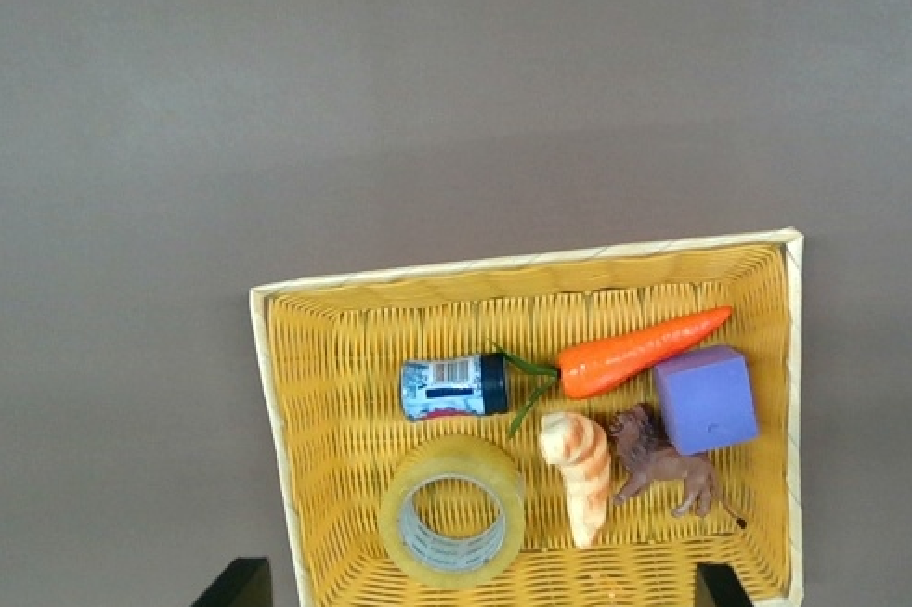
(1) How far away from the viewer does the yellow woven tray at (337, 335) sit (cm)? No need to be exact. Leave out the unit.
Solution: 56
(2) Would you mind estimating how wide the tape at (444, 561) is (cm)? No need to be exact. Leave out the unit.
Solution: 11
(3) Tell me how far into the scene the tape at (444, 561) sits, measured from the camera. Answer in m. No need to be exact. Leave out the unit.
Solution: 0.56
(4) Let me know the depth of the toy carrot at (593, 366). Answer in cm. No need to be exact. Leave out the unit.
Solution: 54
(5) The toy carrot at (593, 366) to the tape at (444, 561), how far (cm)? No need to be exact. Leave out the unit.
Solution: 19
